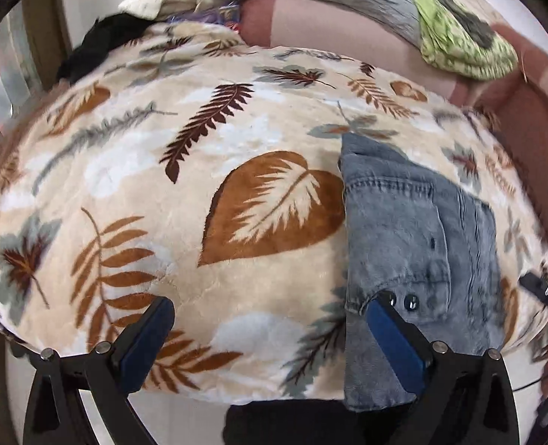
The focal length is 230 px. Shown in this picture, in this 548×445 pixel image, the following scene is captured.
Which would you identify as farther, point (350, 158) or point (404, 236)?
point (350, 158)

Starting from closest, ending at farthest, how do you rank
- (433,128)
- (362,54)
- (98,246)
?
1. (98,246)
2. (433,128)
3. (362,54)

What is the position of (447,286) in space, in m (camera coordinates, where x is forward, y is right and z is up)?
(0.142, 0.143, -0.050)

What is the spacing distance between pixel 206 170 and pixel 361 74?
488 millimetres

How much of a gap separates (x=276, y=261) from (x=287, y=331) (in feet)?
0.185

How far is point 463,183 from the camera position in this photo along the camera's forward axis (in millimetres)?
294

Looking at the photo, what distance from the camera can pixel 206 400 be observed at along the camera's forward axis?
0.444ft

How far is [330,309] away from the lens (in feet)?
0.551

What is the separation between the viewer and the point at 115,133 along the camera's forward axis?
234mm

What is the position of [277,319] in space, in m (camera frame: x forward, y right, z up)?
(0.160, 0.003, -0.072)

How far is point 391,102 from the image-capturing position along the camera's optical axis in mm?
384

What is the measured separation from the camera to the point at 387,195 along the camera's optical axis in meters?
0.175

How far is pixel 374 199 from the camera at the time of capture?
174 millimetres

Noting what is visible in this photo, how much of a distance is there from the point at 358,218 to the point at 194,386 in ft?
0.608

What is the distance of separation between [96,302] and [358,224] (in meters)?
0.224

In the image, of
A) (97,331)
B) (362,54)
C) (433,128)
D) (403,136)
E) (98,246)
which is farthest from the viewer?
(362,54)

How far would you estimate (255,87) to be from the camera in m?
0.324

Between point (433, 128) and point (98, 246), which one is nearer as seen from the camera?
point (98, 246)

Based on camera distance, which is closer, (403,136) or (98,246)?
(98,246)

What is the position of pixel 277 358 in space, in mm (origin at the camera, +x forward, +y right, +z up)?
(151, 3, -102)

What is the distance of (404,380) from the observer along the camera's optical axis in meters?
0.062

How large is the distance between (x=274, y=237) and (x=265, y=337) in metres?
0.081

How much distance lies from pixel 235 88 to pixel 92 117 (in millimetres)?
237
